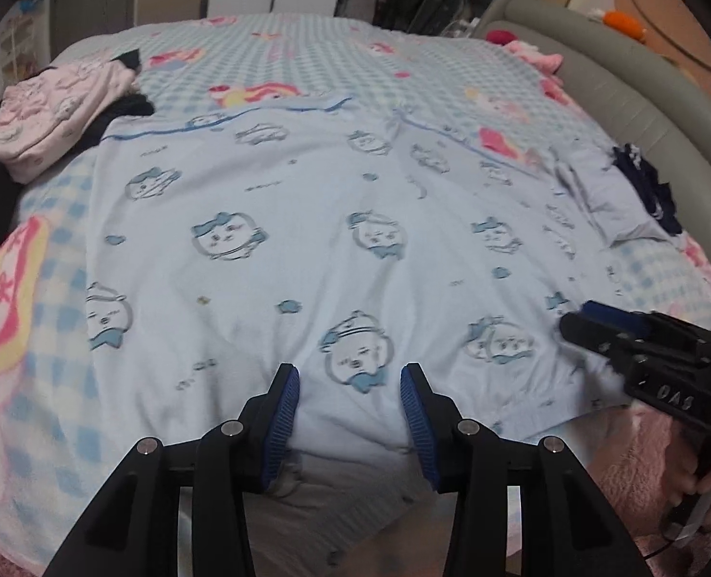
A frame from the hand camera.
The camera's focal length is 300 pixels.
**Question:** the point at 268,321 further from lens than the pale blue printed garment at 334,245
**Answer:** no

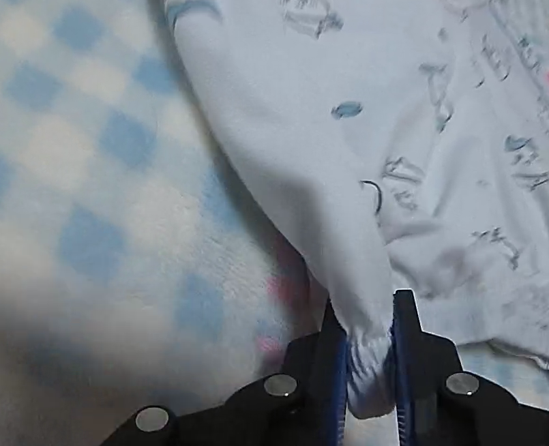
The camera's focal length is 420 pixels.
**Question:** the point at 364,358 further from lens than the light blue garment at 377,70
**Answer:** no

